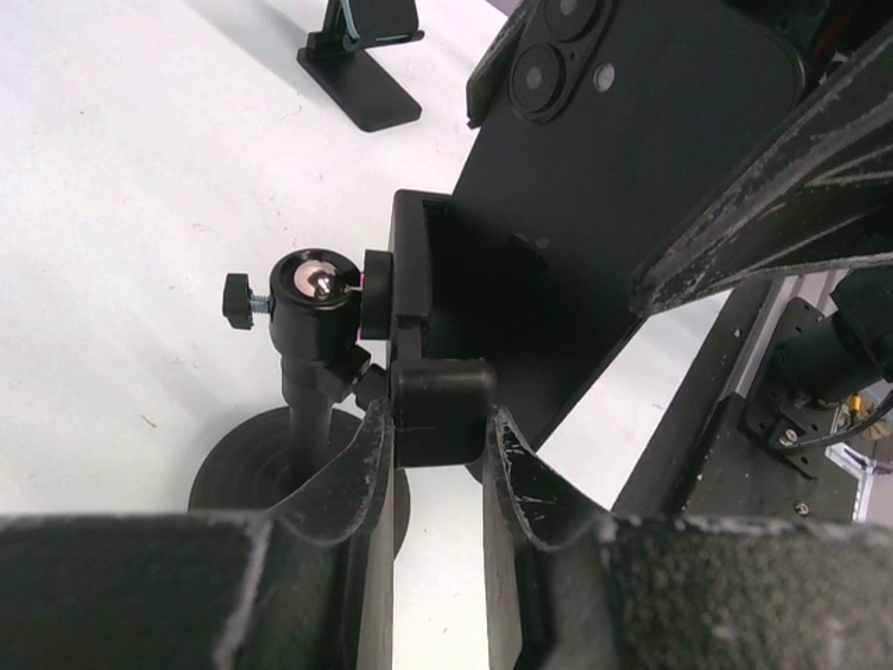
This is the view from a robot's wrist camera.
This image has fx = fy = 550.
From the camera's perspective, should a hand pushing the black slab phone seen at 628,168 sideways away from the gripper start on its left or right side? left
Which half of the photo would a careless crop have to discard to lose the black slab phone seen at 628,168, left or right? right
